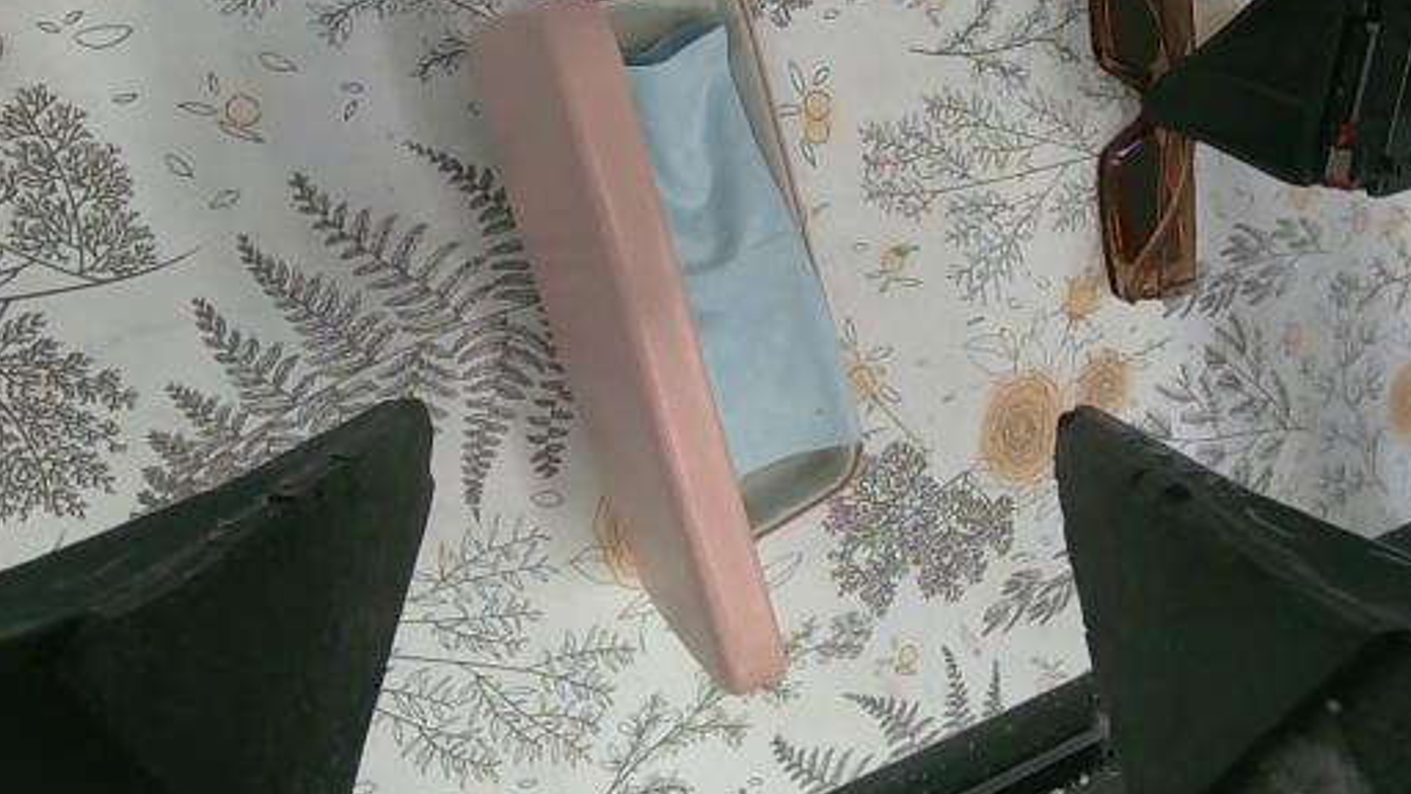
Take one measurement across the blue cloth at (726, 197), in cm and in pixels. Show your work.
Physical span ≈ 12.9 cm
Endpoints: (679, 30), (800, 454)
Apparent span = sqrt((800 - 679)^2 + (454 - 30)^2) = 441 px
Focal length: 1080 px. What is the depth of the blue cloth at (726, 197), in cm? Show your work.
Distance = focal length * physical span / apparent span = 1080 * 12.9 / 441 = 31.6 cm
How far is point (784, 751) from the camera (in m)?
0.35
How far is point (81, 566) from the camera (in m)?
0.09
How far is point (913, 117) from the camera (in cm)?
35.3
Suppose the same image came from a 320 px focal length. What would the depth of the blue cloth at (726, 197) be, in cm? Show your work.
Distance = focal length * physical span / apparent span = 320 * 12.9 / 441 = 9.4 cm
